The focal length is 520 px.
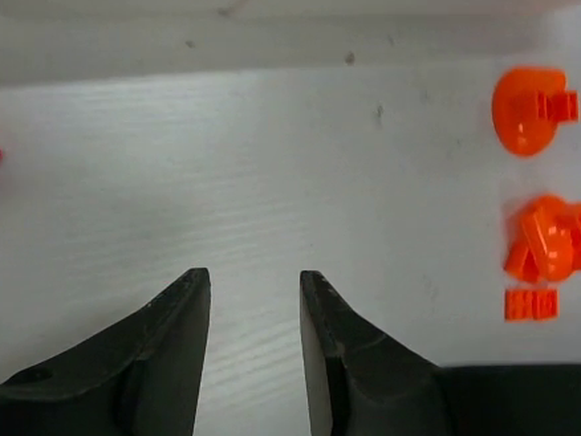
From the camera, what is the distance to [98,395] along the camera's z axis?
0.204ft

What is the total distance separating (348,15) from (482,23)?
80 millimetres

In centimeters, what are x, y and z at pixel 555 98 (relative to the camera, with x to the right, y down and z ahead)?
(13.4, -6.1, 26.5)

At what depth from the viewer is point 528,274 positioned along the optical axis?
10.57 inches

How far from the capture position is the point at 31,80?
0.167 metres

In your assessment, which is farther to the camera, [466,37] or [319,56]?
[466,37]

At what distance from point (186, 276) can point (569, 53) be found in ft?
0.850

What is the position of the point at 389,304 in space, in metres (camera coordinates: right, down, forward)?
(0.044, 0.039, 0.233)

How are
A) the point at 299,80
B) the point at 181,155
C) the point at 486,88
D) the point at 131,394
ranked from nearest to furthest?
the point at 131,394, the point at 181,155, the point at 299,80, the point at 486,88

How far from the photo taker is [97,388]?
66 mm

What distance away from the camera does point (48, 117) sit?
16.9 centimetres

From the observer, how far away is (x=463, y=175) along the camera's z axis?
0.830 ft

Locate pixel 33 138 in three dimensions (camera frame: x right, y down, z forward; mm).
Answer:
(-84, -26, 167)

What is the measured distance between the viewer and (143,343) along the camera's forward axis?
0.090m

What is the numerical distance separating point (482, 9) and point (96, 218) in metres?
0.199

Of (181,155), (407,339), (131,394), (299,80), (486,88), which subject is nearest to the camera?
(131,394)

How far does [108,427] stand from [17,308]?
4.73 inches

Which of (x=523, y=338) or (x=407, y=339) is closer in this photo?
(x=407, y=339)

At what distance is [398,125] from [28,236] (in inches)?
6.20

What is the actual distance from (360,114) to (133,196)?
0.337 ft

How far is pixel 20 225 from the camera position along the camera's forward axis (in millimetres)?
166

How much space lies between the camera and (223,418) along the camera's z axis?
0.647 ft

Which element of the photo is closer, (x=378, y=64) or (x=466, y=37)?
(x=378, y=64)
